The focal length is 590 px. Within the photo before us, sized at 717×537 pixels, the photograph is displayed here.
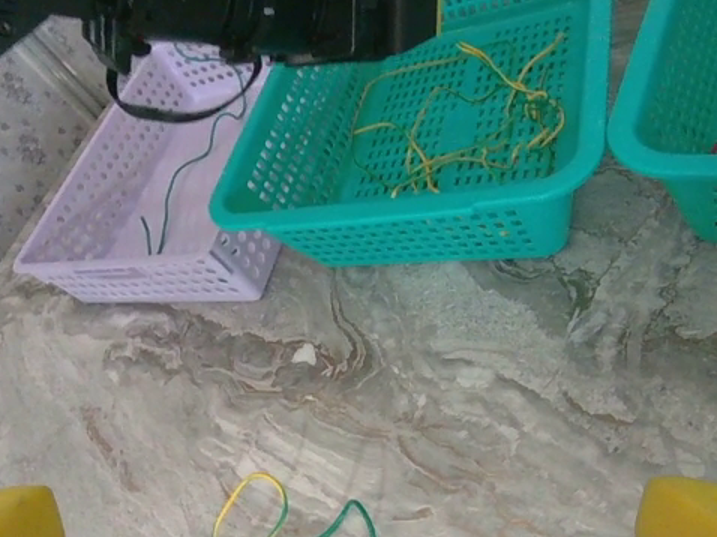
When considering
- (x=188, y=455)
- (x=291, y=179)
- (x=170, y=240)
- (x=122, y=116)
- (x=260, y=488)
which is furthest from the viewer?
(x=122, y=116)

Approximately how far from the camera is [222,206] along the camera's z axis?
41.0 centimetres

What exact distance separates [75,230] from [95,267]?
0.14 m

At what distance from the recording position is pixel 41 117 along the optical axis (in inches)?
33.75

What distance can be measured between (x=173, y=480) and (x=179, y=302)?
0.565 ft

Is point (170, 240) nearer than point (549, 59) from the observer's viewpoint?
No

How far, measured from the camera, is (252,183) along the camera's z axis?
44.2cm

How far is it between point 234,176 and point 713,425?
0.34 m

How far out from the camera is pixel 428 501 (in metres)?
0.34

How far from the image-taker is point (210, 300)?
1.679 feet

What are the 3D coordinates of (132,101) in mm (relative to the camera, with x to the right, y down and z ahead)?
(-260, -192, 673)

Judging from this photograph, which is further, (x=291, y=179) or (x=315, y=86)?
(x=315, y=86)

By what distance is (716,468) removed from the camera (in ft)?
0.94

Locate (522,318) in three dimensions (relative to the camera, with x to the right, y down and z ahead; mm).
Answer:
(106, 33, 380)

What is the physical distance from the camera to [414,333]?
0.41 meters

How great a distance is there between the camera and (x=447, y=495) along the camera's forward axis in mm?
334

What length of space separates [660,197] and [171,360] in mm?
396

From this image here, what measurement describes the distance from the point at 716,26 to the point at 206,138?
506 millimetres

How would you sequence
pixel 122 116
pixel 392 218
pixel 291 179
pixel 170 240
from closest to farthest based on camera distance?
pixel 392 218 → pixel 291 179 → pixel 170 240 → pixel 122 116

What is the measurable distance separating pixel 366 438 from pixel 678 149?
0.26 meters

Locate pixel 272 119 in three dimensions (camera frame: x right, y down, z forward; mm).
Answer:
(-69, -119, 469)

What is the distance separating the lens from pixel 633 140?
0.29 metres
